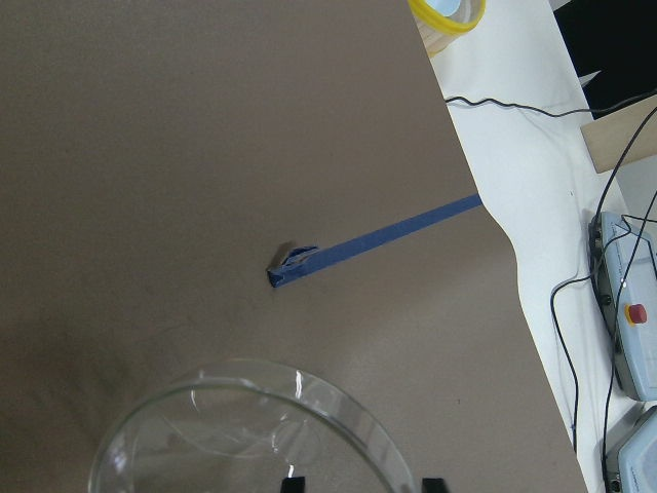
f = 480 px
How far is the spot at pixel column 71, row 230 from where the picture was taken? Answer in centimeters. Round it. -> It's about 19 centimeters away.
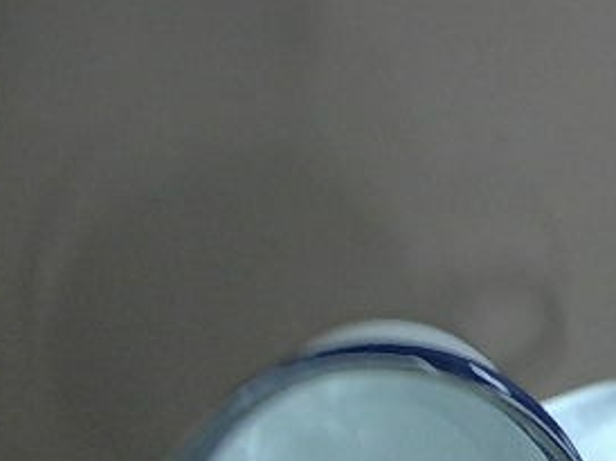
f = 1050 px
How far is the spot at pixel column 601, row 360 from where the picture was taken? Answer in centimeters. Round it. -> It's about 34 centimeters away.
